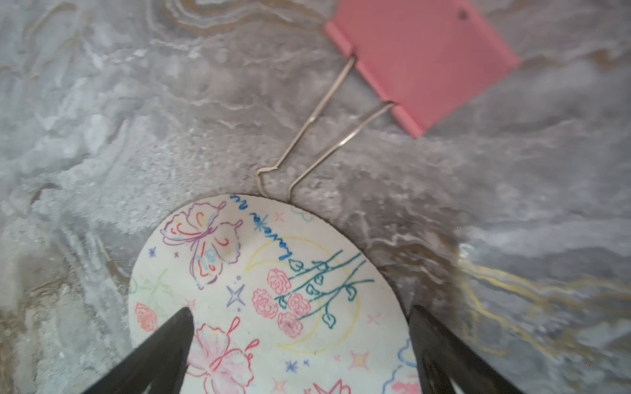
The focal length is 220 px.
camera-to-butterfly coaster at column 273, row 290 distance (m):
0.112
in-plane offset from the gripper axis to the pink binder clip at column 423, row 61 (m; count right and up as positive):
0.037, 0.092
